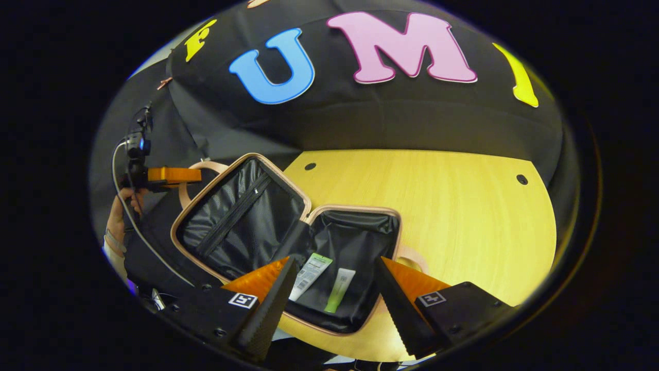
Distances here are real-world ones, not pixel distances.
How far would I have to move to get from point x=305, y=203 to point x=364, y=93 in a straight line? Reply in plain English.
A straight line from point x=305, y=203 to point x=364, y=93 would be 40 centimeters long.

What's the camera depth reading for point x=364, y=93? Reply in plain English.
Looking through the camera, point x=364, y=93 is about 40 centimeters away.

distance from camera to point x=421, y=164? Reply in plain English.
Point x=421, y=164 sits 50 centimeters from the camera.

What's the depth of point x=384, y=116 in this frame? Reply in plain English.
The camera sees point x=384, y=116 at a depth of 46 centimeters.

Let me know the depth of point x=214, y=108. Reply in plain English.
Point x=214, y=108 has a depth from the camera of 50 centimeters.

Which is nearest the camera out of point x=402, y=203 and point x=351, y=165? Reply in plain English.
From the camera's viewpoint, the closer of point x=402, y=203 and point x=351, y=165 is point x=402, y=203.

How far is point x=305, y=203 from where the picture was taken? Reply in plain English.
Seen from the camera, point x=305, y=203 lies at a depth of 43 centimeters.

